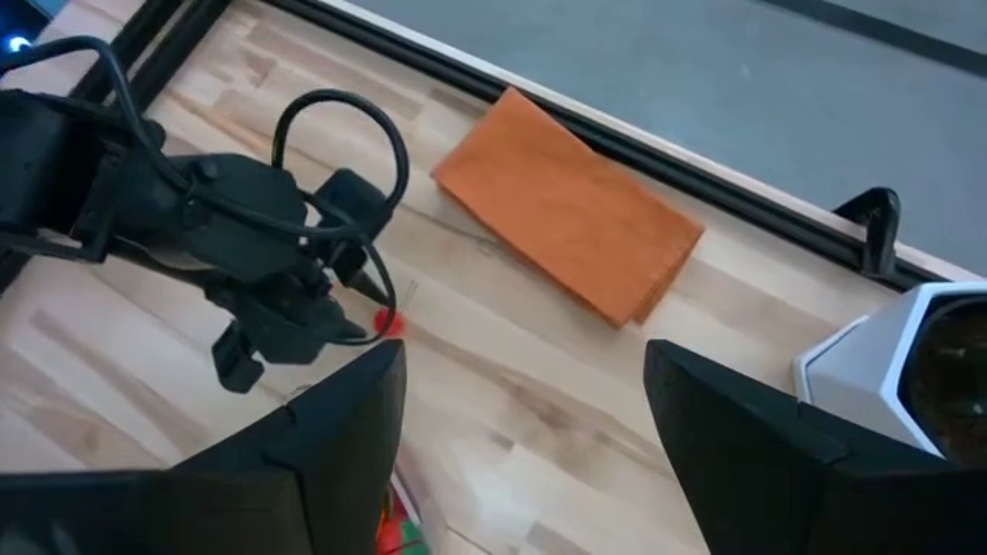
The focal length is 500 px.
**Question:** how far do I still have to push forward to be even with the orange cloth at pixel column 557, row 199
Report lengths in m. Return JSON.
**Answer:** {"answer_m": 0.37}

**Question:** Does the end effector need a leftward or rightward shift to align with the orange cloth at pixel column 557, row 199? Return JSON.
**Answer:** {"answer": "right"}

